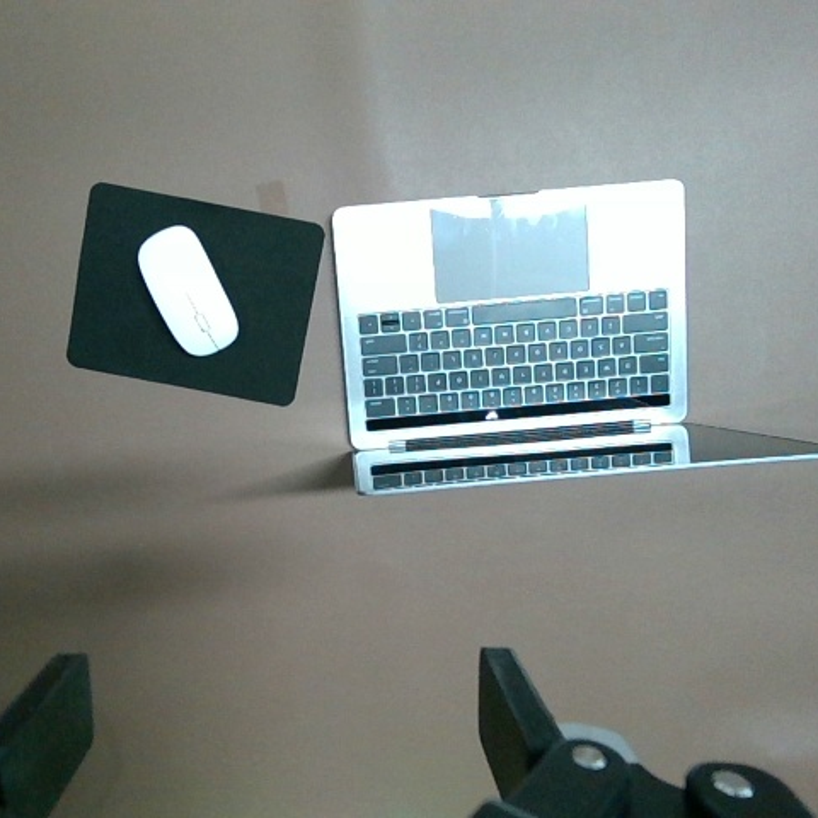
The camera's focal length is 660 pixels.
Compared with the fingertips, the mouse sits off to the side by 115mm to the left.
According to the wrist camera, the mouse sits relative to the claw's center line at 142mm up.
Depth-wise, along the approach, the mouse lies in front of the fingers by 405mm.
